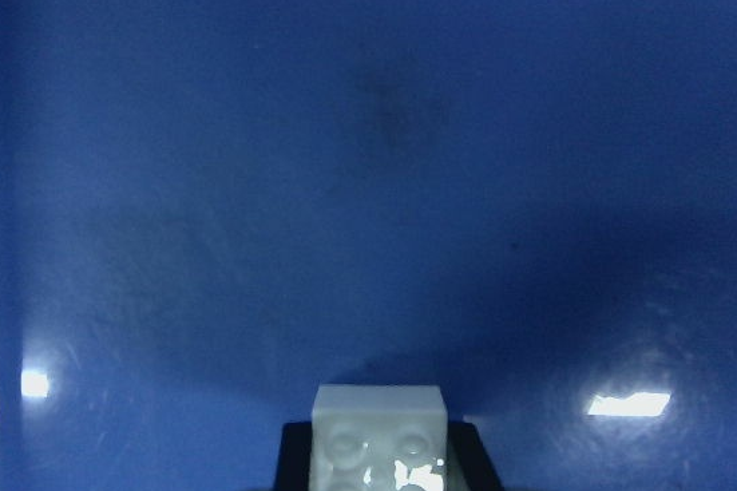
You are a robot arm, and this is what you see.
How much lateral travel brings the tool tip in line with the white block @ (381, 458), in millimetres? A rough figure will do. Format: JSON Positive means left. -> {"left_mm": 2}
